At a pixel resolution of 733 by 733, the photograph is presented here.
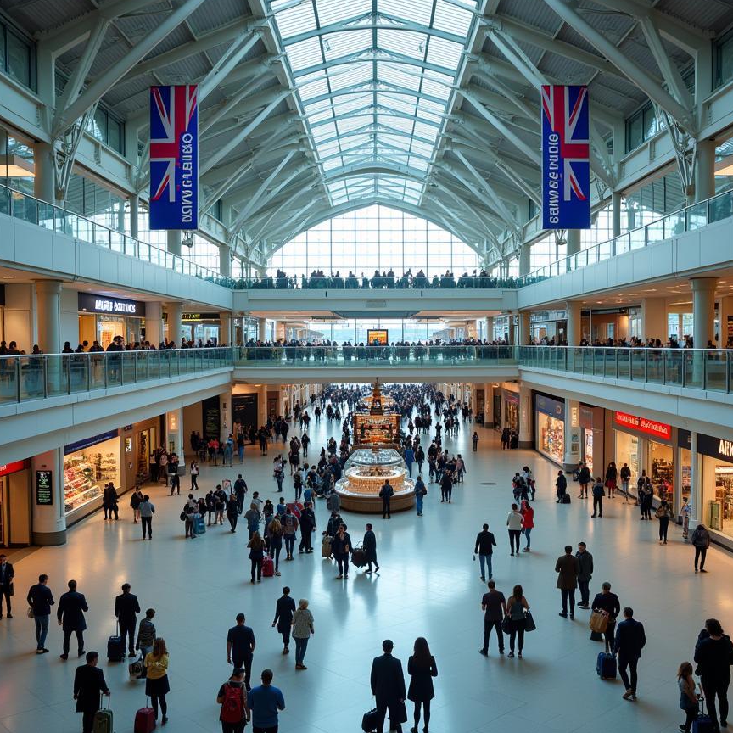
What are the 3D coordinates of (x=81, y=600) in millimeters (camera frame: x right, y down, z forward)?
(-4278, 3504, 10123)

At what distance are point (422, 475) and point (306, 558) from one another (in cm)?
1133

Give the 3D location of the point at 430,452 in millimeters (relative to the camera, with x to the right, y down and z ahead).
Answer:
(2497, 3351, 26100)

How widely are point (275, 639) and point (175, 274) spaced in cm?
1825

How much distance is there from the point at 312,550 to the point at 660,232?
12.0m

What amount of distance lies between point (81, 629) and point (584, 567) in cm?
823

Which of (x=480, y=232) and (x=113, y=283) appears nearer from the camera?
(x=113, y=283)

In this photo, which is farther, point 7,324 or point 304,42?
point 304,42

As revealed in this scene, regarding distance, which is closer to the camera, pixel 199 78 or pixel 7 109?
pixel 7 109

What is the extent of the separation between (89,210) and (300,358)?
13.6 meters

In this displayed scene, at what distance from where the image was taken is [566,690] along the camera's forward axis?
8.87 m

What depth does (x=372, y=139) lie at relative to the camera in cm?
4438

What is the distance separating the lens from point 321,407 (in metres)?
56.5

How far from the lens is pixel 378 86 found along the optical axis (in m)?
35.3

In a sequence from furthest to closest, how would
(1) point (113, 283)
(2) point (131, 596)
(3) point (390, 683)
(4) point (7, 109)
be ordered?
(1) point (113, 283), (4) point (7, 109), (2) point (131, 596), (3) point (390, 683)

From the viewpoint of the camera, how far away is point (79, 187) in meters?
22.3

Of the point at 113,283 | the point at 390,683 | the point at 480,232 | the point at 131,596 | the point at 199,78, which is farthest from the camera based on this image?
the point at 480,232

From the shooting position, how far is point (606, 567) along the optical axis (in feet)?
47.1

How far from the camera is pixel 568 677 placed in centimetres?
925

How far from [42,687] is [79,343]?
47.2 feet

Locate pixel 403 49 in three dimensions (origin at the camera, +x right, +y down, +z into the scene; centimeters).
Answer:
(168, -1440, 3055)

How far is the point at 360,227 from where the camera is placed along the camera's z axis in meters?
56.9

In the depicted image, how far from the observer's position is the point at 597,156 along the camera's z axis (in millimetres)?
26037
